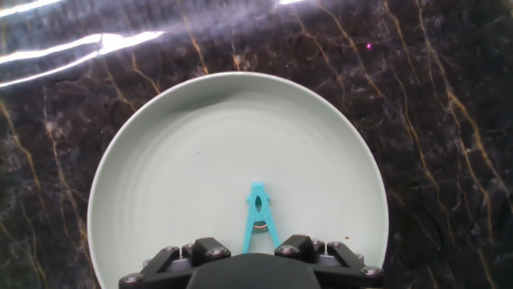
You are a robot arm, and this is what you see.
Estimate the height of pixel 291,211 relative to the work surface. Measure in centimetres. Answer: 0.0 centimeters.
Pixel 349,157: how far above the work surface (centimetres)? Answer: 1.7 centimeters.
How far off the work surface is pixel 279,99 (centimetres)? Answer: 1.6 centimeters.
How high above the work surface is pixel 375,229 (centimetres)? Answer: 2.3 centimeters.
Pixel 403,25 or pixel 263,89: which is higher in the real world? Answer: Pixel 263,89.
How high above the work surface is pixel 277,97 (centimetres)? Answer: 1.7 centimeters.
